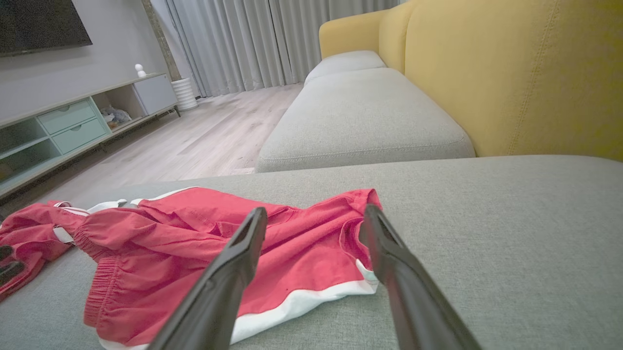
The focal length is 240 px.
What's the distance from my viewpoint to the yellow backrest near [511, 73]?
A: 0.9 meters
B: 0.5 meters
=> B
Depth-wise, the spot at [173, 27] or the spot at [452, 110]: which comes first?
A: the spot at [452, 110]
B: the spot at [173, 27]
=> A
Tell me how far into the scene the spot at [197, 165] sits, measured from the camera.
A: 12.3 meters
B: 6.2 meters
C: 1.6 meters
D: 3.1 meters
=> C
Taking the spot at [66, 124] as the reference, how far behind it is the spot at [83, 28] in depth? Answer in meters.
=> 0.4 meters.
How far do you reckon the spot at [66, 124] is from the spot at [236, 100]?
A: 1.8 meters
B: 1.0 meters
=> A
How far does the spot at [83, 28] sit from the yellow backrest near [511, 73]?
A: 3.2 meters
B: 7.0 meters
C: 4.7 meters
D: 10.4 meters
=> A
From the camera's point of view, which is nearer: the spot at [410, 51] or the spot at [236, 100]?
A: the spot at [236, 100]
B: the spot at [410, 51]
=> B
